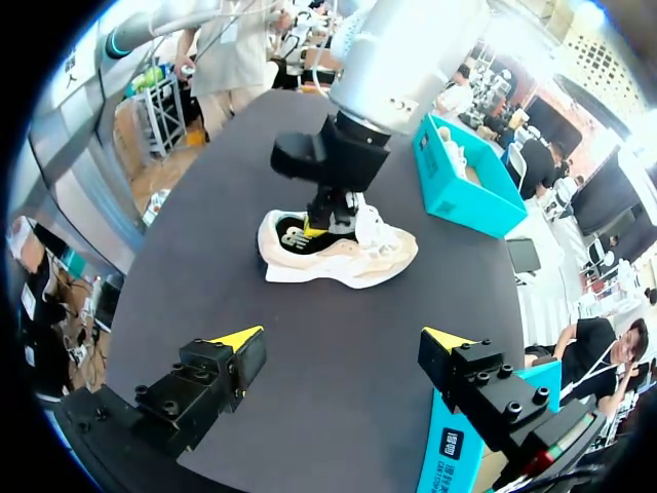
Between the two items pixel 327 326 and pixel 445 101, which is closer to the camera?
pixel 327 326

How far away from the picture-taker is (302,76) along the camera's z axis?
1.845m

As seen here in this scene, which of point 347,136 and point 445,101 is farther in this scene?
point 445,101

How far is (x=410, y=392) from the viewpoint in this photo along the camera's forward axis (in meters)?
0.311

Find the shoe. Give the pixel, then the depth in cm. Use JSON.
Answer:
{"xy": [358, 258], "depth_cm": 33.3}

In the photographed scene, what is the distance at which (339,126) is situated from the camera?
188 mm

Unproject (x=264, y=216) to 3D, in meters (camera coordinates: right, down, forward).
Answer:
(-0.161, -0.074, 0.416)

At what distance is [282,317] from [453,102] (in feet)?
7.650

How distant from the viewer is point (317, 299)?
0.361 m

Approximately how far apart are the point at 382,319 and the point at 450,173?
0.357 m

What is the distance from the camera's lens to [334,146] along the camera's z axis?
18.9 centimetres

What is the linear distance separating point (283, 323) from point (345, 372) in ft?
0.421

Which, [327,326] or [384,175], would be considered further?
[384,175]

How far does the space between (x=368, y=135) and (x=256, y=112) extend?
670 millimetres

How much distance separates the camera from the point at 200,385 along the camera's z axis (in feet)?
0.160

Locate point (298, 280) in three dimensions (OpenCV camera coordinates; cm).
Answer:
(-7.7, 4.8, 36.0)

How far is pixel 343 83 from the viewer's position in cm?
14.7

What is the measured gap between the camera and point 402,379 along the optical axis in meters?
0.321
